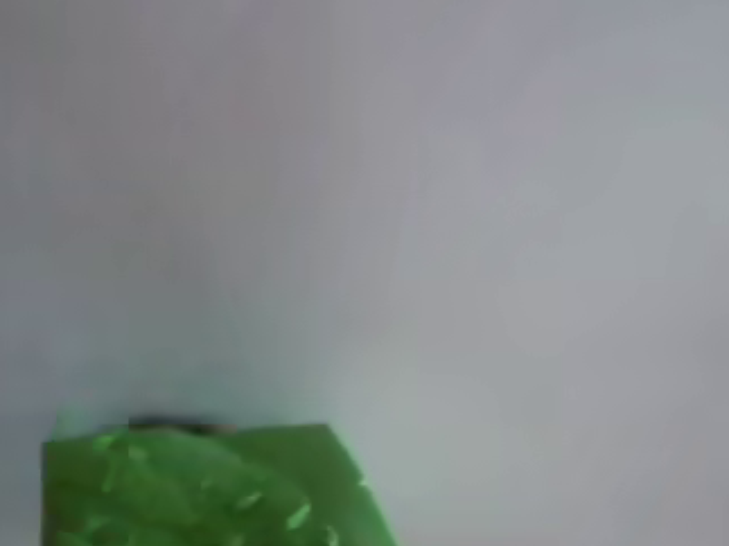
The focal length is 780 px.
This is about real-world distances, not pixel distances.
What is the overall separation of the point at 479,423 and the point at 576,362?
0.048ft

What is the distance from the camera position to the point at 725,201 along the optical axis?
98mm

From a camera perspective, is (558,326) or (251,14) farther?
(558,326)

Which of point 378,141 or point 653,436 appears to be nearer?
point 378,141

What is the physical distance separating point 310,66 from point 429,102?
0.53 inches

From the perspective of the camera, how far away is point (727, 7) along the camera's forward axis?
8.5 cm

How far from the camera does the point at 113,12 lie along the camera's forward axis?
0.218ft

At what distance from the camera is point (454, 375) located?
0.101 metres

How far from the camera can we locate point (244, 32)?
0.233 feet

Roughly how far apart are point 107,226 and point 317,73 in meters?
0.026

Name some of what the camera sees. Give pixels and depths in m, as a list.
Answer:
- white paper (274, 41): 0.072 m

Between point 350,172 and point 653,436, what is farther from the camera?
point 653,436

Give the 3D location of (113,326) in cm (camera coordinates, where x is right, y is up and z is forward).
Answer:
(-2.7, -0.6, 8.3)

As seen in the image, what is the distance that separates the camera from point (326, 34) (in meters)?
0.073

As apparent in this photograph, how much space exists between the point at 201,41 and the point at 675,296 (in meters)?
0.068

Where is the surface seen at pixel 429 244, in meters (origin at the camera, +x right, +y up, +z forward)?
(0.007, 0.003, 0.089)

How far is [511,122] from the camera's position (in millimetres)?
84

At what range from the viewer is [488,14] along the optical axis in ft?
0.254
